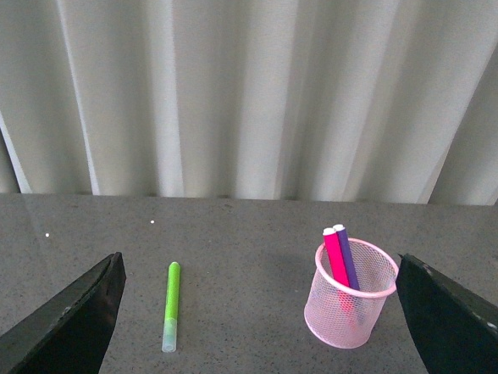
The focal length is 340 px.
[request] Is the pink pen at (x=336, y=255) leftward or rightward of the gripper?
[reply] right
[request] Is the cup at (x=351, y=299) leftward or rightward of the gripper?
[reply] right
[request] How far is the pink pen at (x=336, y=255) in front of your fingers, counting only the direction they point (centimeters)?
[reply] 20.9 cm
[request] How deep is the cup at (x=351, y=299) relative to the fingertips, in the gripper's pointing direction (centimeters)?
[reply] 16.8 cm
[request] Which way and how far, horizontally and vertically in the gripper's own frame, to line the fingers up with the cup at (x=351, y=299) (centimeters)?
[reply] 11.9 cm right, 19.4 cm down
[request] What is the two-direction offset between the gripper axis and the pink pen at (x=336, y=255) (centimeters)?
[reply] 11.1 cm right, 17.0 cm down
